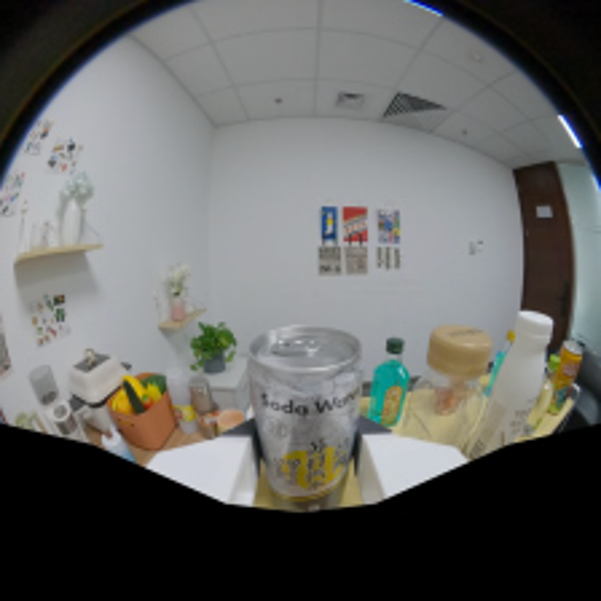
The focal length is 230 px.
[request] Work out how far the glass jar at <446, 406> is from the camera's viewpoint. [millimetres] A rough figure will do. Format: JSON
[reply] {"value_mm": 100}
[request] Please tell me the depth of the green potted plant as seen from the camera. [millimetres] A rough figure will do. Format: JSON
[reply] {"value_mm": 1263}
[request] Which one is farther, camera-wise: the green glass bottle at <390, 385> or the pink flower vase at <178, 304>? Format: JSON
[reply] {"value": "pink flower vase"}
